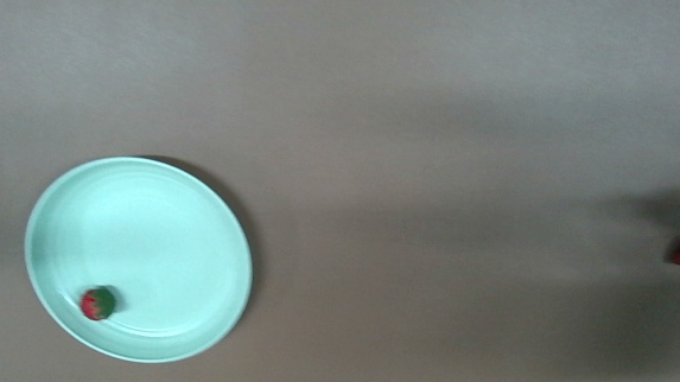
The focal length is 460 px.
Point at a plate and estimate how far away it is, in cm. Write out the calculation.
Pixel: (132, 225)
Opposite edges: (34, 207), (242, 311)
Size in the image = √((242 − 34)² + (311 − 207)²) = 233 px
Actual size ≈ 20.1 cm
Depth = focal length × actual size / size in the image = 460 × 20.1 / 233 = 39.7 cm
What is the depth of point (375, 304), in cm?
45.7
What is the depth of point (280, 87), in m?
0.388
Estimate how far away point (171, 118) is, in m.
0.394
